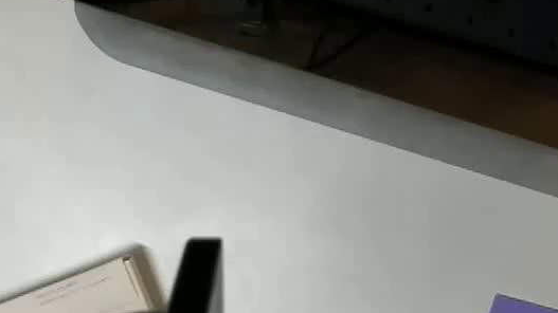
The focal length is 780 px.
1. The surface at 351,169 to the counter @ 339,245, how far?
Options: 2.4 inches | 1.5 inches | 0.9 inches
2.4 inches
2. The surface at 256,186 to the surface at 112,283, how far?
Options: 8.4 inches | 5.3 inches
5.3 inches
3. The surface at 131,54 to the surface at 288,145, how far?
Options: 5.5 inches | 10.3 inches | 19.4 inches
5.5 inches
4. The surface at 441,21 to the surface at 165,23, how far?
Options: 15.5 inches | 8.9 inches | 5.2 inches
8.9 inches
